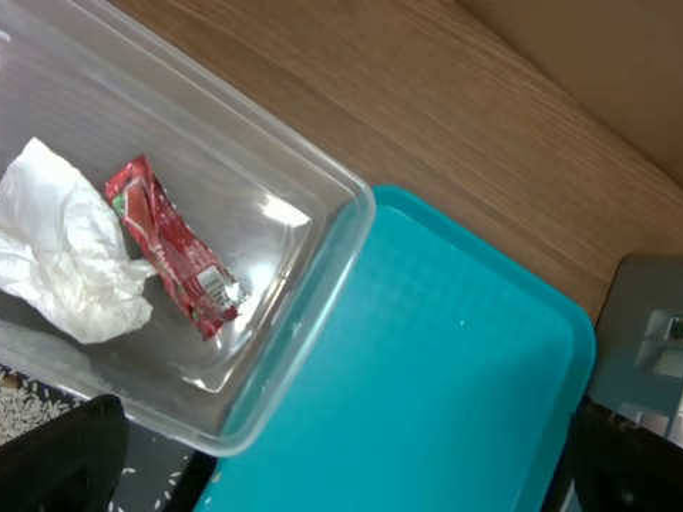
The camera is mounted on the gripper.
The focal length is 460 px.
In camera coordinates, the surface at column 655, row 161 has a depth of 51.8 cm.
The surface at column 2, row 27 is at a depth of 32.2 cm.
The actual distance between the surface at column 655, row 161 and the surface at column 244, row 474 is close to 54.1 cm.
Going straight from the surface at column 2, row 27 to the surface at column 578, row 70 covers 49.3 cm.
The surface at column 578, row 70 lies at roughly 45.8 cm from the camera.
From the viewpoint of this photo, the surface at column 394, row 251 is 41.0 cm away.
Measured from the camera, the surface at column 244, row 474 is 35.6 cm away.
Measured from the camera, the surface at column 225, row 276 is 33.7 cm away.
